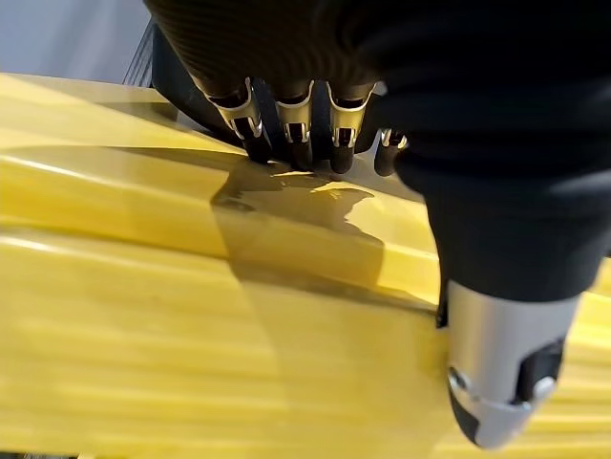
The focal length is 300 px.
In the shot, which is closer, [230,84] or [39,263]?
[39,263]

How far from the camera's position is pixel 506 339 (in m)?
0.071

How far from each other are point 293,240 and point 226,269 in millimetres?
22

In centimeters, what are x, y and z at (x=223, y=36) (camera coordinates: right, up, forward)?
(-2.1, 4.9, 7.1)

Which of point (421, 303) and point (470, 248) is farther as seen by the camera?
point (421, 303)

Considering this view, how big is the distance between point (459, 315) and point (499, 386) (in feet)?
0.074

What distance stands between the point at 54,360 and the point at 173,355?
0.099 ft

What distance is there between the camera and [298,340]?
9.3 centimetres

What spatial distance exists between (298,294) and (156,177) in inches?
2.14

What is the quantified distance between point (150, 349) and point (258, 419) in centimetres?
4.2

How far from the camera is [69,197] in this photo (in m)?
0.076

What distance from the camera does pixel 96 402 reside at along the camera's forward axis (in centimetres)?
8.6

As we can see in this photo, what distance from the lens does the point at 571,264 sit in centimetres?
5.9

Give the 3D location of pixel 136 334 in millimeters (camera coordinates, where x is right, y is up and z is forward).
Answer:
(-48, -24, 83)

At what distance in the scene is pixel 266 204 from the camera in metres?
0.097

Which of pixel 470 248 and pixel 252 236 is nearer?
pixel 470 248

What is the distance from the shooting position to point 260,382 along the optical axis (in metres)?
0.094

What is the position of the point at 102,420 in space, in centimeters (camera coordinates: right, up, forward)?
(-6.1, -5.1, 8.8)

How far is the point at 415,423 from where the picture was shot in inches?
4.56

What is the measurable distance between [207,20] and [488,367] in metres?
0.107

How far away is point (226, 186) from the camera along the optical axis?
0.100m
